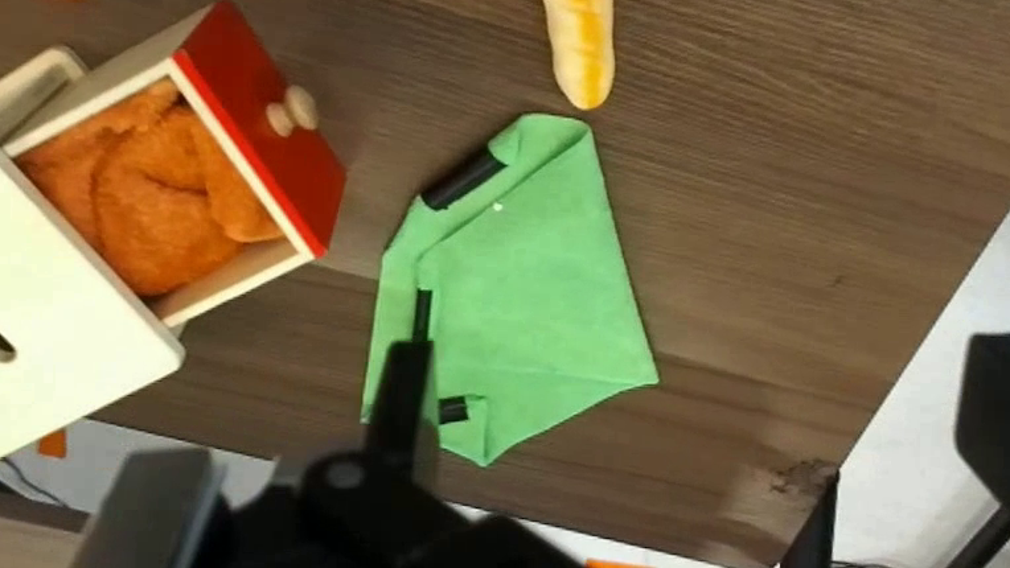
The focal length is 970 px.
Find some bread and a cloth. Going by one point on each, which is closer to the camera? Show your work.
Bread: at (575, 9), depth ~ 46.5 cm
Cloth: at (540, 280), depth ~ 57.8 cm
Comparison: 46.5 < 57.8
Closer to the camera: bread
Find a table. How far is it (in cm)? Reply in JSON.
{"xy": [816, 136], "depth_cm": 52.2}
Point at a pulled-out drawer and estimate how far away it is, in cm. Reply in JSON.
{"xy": [245, 97], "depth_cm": 45.5}
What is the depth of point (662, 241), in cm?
56.2
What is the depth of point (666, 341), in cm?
60.2
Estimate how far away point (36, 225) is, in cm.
44.8
